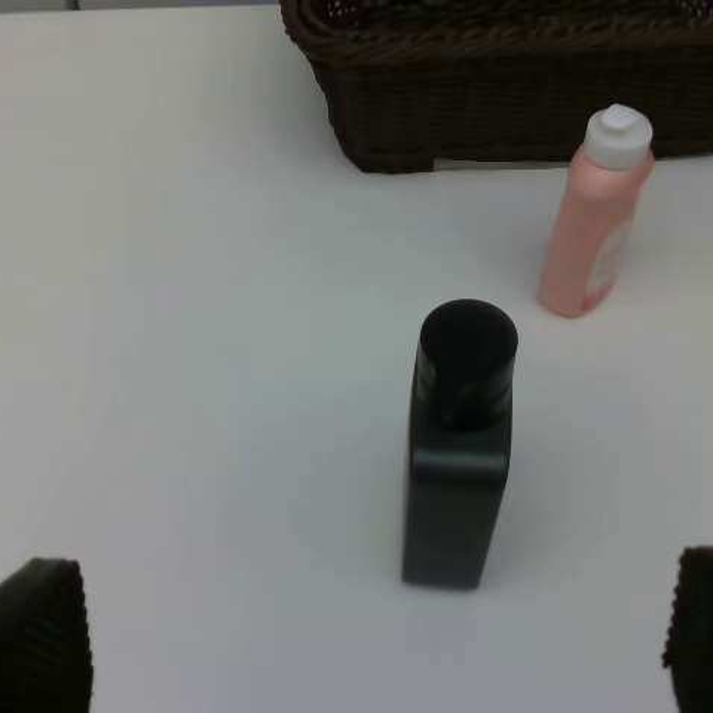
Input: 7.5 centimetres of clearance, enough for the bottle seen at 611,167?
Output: Yes.
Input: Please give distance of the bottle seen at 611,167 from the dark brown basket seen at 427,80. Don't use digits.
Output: Thirteen centimetres.
